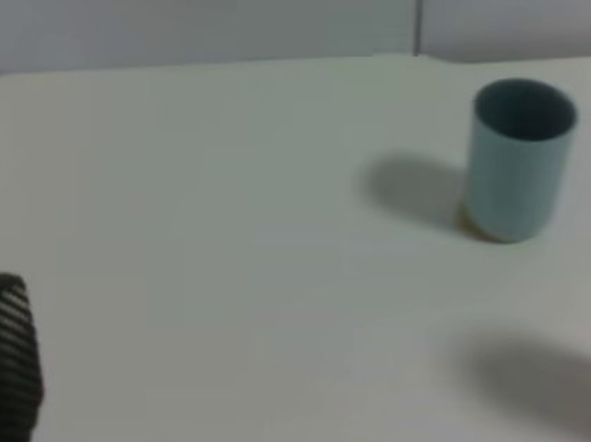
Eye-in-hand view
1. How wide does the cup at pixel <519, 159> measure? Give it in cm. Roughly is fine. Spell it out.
Six centimetres
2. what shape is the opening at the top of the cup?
round
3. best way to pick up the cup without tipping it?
grip both sides, lift straight up
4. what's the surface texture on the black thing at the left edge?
ridged, with fine parallel lines
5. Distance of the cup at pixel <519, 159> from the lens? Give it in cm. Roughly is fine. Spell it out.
Fifty-four centimetres
